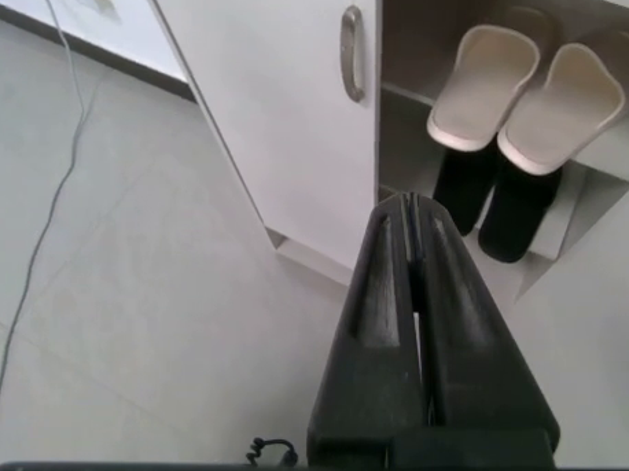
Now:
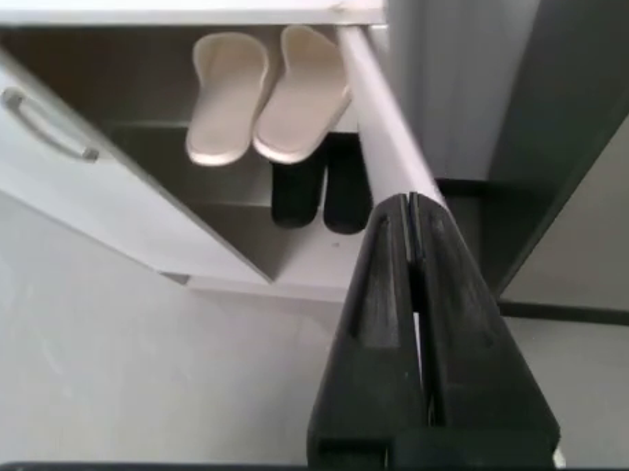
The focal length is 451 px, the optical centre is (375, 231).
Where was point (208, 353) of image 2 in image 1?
[277, 321]
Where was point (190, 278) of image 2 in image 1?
[285, 241]
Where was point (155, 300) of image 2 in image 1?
[244, 251]
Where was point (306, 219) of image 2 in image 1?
[461, 226]
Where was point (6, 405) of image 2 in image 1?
[70, 298]
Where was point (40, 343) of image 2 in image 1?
[121, 252]
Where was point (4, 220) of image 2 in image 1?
[129, 126]
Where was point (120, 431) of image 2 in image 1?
[167, 364]
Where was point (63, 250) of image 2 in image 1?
[173, 173]
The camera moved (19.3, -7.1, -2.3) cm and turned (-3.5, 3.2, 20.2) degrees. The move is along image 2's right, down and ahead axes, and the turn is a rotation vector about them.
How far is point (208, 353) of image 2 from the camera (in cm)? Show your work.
Same point in image 1: (277, 321)
Lens distortion: small
Corrected for the turn = (277, 321) rotated by (3.5, -3.2, -20.2) degrees = (285, 327)
Disparity in x = 285 - 208 = 77 px
Pixels from centre = 285 - 375 = -90 px
Depth = (focal length * move right - pixels from centre * move ahead) / disparity = (451 * 19.3 - (-90) * (-2.3)) / 77 = (8704.3 - 207) / 77 = 8497.3 / 77 = 110.4 cm
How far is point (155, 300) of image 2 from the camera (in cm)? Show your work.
Same point in image 1: (244, 251)
Lens distortion: small
Corrected for the turn = (244, 251) rotated by (3.5, -3.2, -20.2) degrees = (228, 273)
Disparity in x = 228 - 155 = 73 px
Pixels from centre = 228 - 375 = -147 px
Depth = (focal length * move right - pixels from centre * move ahead) / disparity = (451 * 19.3 - (-147) * (-2.3)) / 73 = (8704.3 - 338.1) / 73 = 8366.2 / 73 = 114.6 cm
